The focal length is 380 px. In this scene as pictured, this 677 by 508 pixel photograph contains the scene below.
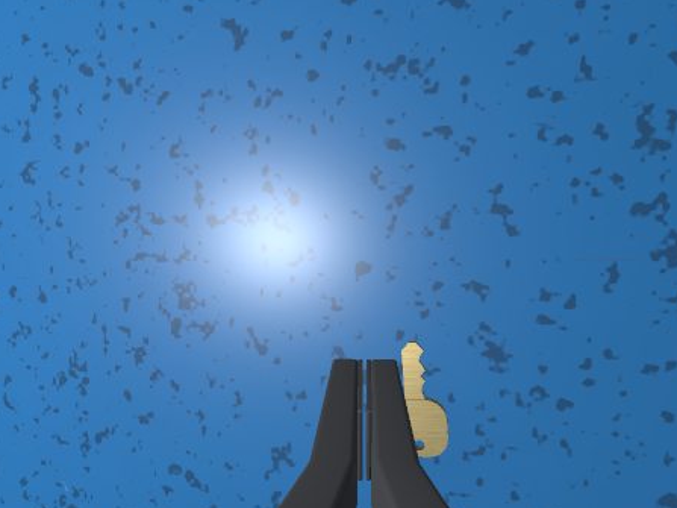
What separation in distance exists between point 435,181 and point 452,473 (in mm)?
107

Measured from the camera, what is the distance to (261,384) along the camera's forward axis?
157 mm

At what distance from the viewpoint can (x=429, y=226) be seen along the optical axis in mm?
139

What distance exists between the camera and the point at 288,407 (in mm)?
154

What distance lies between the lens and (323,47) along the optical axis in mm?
152

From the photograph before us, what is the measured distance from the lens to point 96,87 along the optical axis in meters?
0.183

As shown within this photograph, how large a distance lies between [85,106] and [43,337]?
4.34 inches

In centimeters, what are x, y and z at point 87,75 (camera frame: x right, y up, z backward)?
(-11.1, 7.8, -18.4)

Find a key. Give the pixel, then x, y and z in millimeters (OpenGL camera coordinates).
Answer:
[421,405], at (31, -56, -135)

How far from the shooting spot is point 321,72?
152 millimetres

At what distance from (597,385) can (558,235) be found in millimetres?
52

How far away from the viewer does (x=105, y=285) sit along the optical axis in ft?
0.593

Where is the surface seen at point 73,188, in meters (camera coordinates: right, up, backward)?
(-0.121, 0.029, -0.186)

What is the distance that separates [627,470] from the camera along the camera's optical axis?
11.8 centimetres
